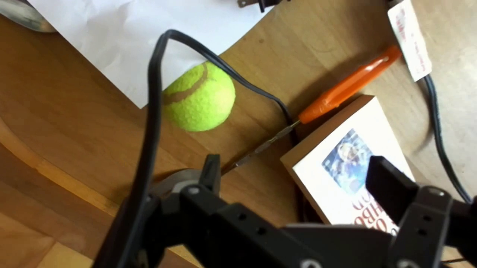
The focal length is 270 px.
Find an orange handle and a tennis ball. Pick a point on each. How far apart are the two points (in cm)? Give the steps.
Orange handle: at (365, 75), depth ≈ 25.0 cm
Tennis ball: at (199, 95), depth ≈ 20.7 cm
Gap in the image plane ≈ 14.7 cm
Depth gap = 25.0 - 20.7 = 4.3 cm
Total distance = √(gap in the image plane² + depth gap²) = √(14.7² + 4.3²) = 15.3 cm
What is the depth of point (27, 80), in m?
0.27
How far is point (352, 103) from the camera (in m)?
0.27
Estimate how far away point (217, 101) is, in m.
0.21
